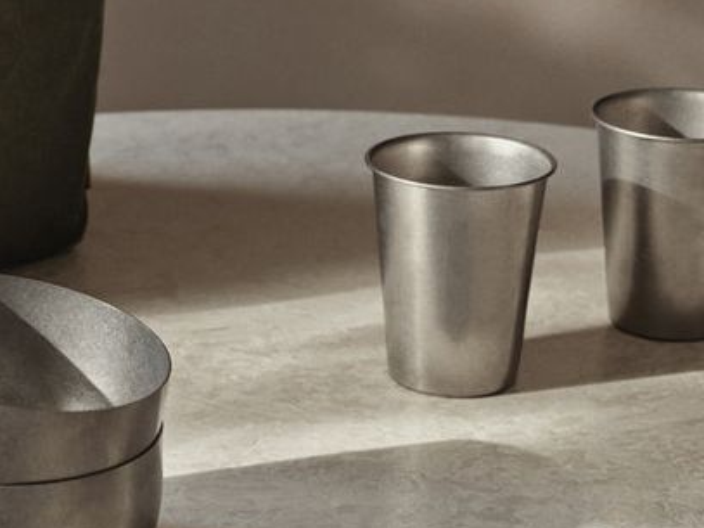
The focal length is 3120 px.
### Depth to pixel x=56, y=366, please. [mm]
roughly 1318 mm

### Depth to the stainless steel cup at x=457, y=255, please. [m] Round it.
roughly 1.39 m

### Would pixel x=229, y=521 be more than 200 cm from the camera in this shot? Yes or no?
no

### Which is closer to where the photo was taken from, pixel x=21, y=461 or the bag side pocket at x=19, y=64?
pixel x=21, y=461

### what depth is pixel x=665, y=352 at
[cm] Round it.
roughly 148 cm

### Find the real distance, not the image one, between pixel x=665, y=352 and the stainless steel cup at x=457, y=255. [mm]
roughly 145 mm

